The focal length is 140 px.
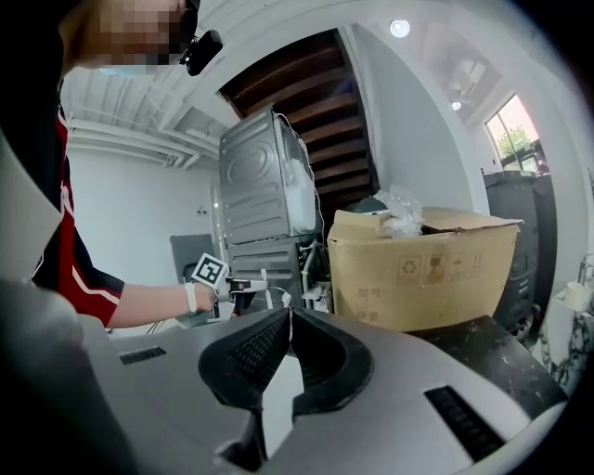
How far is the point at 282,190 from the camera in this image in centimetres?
69.0

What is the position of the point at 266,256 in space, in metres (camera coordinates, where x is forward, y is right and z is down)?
(0.741, -0.162, 0.105)

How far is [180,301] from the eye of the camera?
24.4 centimetres

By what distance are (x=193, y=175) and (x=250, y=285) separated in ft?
8.49

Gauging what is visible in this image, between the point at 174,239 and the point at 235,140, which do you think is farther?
the point at 174,239

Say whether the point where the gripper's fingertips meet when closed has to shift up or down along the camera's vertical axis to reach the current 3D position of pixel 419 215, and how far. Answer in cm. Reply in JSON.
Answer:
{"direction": "up", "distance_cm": 11.7}

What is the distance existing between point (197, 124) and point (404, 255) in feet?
8.35

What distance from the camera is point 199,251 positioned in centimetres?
177.1

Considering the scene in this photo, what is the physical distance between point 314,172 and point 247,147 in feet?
4.69

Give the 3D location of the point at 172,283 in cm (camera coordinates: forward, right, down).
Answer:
(142.8, -163.4, 60.9)

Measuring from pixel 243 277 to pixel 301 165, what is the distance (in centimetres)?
78.6

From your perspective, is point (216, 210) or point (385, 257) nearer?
point (385, 257)

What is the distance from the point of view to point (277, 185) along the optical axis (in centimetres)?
69.8

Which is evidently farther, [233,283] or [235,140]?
[235,140]

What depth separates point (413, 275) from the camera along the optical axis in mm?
260

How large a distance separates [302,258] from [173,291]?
54.4cm

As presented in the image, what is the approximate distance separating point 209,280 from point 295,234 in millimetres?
479

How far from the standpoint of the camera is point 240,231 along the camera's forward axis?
812 mm

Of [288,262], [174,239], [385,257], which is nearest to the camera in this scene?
[385,257]

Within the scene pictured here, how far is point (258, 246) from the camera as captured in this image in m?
0.76

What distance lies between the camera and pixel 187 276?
1.54 m

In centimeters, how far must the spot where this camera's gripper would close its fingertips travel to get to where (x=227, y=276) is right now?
27.8

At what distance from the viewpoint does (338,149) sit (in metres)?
1.59

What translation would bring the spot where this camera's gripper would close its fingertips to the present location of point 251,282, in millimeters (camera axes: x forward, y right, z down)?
(238, -112, 65)

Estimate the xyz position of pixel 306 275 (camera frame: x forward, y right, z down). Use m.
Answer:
(0.665, 0.048, 0.185)

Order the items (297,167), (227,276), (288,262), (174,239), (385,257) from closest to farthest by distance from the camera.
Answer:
(385,257)
(227,276)
(288,262)
(297,167)
(174,239)

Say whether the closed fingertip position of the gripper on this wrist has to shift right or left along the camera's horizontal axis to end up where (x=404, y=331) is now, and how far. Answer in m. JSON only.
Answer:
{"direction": "right", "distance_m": 0.300}
